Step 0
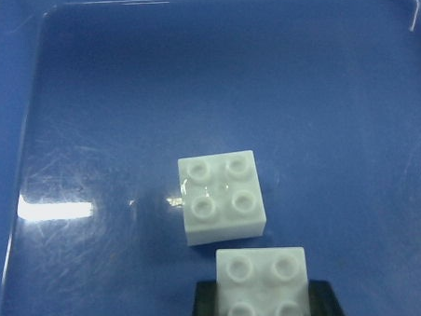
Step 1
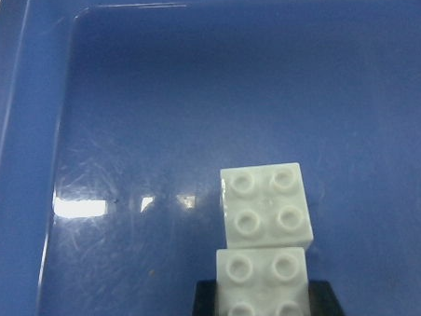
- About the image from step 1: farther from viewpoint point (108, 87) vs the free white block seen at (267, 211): point (108, 87)
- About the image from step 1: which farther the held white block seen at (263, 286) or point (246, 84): point (246, 84)
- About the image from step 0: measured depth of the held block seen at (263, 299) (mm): 146
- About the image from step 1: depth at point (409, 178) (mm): 187
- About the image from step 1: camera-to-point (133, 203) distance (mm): 188
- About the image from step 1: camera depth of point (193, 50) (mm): 225
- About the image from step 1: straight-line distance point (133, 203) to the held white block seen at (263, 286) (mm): 70
